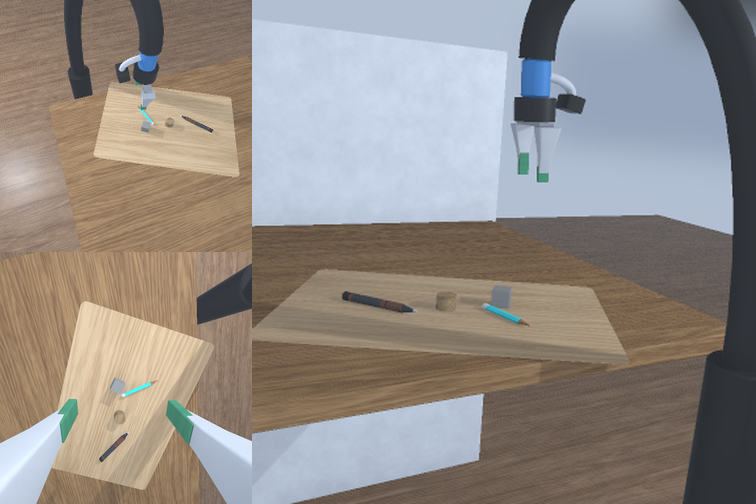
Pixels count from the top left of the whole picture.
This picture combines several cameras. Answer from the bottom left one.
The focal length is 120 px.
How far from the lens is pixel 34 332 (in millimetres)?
264

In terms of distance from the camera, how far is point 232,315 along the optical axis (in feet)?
3.60

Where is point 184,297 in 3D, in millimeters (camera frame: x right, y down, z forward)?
(127, -184, 291)

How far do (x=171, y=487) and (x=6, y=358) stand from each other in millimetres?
634

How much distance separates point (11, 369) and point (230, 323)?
148.4 centimetres

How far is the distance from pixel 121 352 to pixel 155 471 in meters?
0.39

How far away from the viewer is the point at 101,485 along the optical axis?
15.46 inches

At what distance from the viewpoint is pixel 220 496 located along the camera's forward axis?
1.58 metres

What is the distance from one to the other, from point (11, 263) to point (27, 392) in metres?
0.29

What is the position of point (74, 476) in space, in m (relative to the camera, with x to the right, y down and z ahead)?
(-0.174, 0.321, 0.373)

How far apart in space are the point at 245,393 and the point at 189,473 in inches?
49.86

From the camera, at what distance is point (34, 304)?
0.825 ft

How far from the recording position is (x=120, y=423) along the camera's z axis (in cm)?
32.2

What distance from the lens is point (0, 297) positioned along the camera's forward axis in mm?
239

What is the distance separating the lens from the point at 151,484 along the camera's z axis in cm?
41.3

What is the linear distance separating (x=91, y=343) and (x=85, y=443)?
0.966 ft

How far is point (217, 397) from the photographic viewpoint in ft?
4.14

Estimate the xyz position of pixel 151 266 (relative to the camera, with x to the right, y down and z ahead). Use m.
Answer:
(0.050, -0.242, 0.268)
